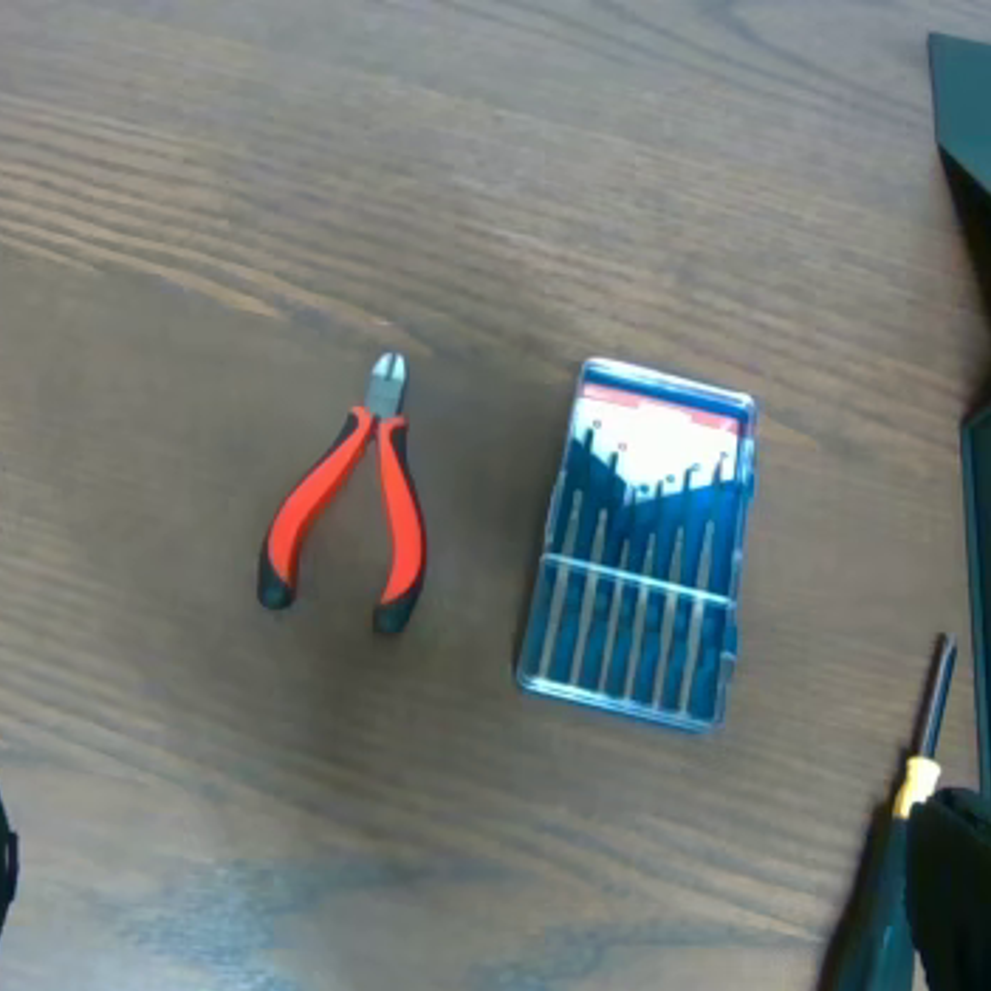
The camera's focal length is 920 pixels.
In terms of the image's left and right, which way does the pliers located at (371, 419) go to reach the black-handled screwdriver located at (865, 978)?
Right
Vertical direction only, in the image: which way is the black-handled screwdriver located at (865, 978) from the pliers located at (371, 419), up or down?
Down
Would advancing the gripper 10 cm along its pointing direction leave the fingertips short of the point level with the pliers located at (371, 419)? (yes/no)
Yes
